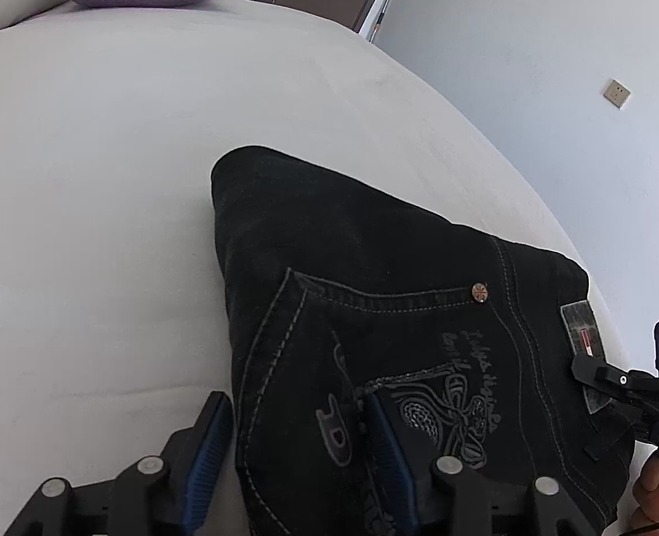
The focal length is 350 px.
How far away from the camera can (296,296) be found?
12.4 cm

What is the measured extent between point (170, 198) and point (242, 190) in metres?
0.050

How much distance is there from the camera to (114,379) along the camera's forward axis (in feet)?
0.347

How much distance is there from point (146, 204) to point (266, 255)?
84 millimetres

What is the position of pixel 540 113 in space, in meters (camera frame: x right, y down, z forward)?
(0.914, -0.694, 1.220)

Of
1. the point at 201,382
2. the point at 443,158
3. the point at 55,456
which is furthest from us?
the point at 443,158

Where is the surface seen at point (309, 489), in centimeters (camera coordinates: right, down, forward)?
(-0.5, 6.5, 8.9)

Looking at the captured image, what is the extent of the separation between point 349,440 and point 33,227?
0.574ft

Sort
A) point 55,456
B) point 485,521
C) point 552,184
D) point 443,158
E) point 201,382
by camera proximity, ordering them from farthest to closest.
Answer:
point 552,184 → point 443,158 → point 201,382 → point 55,456 → point 485,521

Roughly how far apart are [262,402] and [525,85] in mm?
1737

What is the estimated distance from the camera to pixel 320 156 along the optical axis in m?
0.257

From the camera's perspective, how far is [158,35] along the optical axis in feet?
1.234

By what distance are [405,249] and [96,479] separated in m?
0.159

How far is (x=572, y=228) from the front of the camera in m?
1.132

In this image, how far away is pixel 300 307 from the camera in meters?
0.122

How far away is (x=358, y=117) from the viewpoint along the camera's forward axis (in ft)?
1.147

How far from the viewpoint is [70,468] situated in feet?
0.256

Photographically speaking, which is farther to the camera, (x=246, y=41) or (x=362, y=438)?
(x=246, y=41)

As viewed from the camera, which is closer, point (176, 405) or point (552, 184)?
point (176, 405)

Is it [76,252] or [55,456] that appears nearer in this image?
[55,456]

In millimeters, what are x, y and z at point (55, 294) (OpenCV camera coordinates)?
(-114, 7, 115)

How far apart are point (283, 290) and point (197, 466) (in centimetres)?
6.7

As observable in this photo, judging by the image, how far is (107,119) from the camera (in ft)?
0.670
